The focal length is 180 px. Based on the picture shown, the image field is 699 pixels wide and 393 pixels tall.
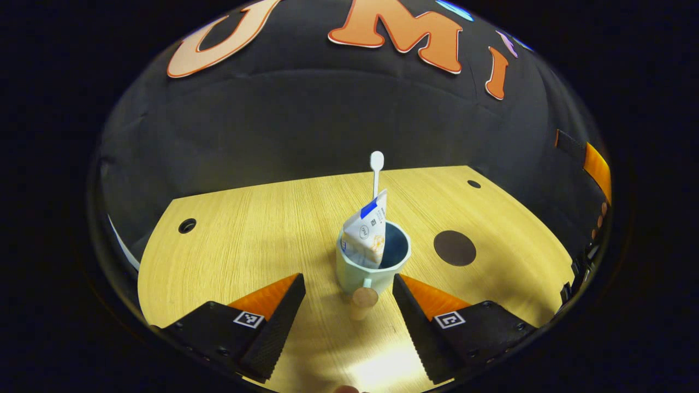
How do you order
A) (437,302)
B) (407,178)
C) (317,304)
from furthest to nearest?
(407,178), (317,304), (437,302)

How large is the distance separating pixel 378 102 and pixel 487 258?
467 millimetres

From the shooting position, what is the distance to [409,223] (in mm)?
338

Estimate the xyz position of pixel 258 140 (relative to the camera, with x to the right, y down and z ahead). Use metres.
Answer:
(-0.211, -0.157, 0.347)

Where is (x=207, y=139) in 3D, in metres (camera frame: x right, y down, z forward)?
(-0.335, -0.162, 0.288)

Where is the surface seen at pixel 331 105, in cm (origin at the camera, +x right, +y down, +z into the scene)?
(-3.9, -24.3, 34.0)

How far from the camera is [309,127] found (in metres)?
0.37

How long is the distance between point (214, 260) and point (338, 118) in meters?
0.43

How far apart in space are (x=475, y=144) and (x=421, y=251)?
0.59 metres

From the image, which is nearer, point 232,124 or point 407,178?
point 232,124

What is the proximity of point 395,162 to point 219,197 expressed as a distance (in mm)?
536

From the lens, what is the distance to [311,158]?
43.0cm

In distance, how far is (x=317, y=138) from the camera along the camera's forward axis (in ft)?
1.29

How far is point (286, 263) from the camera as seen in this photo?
0.832 ft

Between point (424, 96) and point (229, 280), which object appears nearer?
point (229, 280)

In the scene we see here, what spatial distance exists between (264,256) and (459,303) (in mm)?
288

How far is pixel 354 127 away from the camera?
0.40 metres

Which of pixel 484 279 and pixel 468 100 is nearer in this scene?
pixel 484 279

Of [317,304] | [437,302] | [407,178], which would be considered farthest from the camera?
[407,178]

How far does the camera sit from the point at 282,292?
0.342 ft

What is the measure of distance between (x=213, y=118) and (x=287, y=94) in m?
0.18

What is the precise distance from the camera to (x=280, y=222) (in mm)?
339

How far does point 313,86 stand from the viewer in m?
0.29
